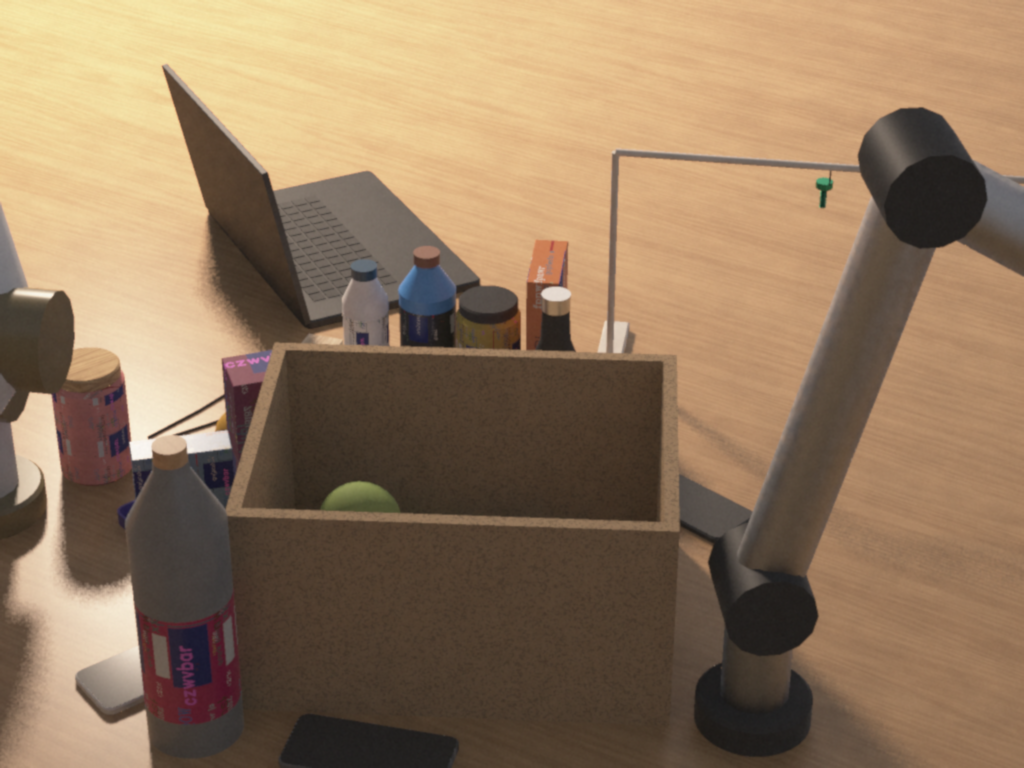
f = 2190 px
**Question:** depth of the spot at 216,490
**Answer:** The spot at 216,490 sits about 2.13 m away.

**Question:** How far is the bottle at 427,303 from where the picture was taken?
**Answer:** Estimated at 2.47 m.

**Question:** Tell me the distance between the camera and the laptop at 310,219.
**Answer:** Close to 2.86 m.

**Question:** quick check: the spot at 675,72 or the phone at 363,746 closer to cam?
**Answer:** Going with the phone at 363,746.

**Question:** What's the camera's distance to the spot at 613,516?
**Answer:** About 2.25 m from the camera.

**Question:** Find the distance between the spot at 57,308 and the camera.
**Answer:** Somewhere near 1.99 m.

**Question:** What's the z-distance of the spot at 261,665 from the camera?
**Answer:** The camera is 2.01 m from the spot at 261,665.

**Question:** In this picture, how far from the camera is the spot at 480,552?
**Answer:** It's about 1.93 m away.

